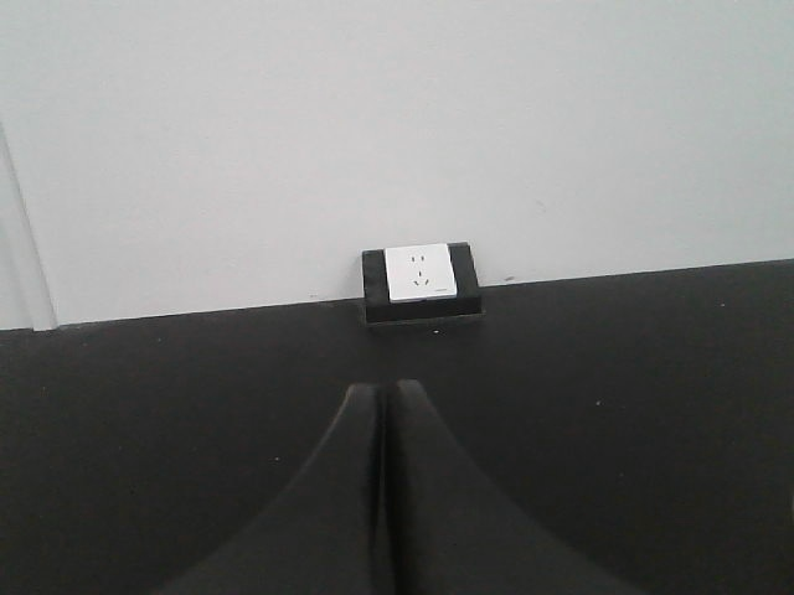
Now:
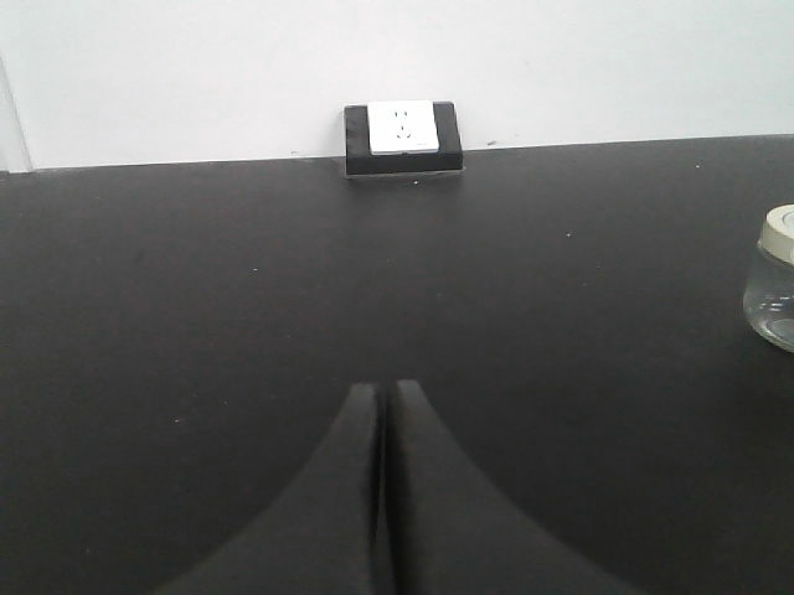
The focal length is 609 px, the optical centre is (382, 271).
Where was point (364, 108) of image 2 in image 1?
[381, 253]
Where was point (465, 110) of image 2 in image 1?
[481, 250]
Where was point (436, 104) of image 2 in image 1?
[451, 246]
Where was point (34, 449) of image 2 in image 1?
out of view
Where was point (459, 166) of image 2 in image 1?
[479, 310]
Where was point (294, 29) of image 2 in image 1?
[311, 183]
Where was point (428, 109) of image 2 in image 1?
[444, 252]
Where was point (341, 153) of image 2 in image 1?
[360, 295]
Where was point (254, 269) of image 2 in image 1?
[276, 456]
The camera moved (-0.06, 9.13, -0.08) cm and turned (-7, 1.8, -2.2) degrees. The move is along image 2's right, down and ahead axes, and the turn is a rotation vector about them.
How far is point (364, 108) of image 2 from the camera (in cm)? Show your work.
In image 1: (381, 253)
Lens distortion: small
Corrected for the turn = (381, 253) rotated by (7, -1.8, 2.2) degrees = (364, 177)
Disparity in y = 177 − 108 = 69 px
Pixels from centre = 177 − 271 = -94 px
Depth = (focal length × move down − pixels from centre × move ahead) ÷ disparity = (609 × 9.13 − (-94) × (-0.08)) ÷ 69 = (5560.17 − 7.52) ÷ 69 = 5552.65 ÷ 69 = 80.5 cm
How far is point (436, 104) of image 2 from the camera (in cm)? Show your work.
In image 1: (451, 246)
Lens distortion: small
Corrected for the turn = (451, 246) rotated by (7, -1.8, 2.2) degrees = (435, 173)
Disparity in y = 173 − 104 = 69 px
Pixels from centre = 173 − 271 = -98 px
Depth = (focal length × move down − pixels from centre × move ahead) ÷ disparity = (609 × 9.13 − (-98) × (-0.08)) ÷ 69 = (5560.17 − 7.84) ÷ 69 = 5552.33 ÷ 69 = 80.5 cm
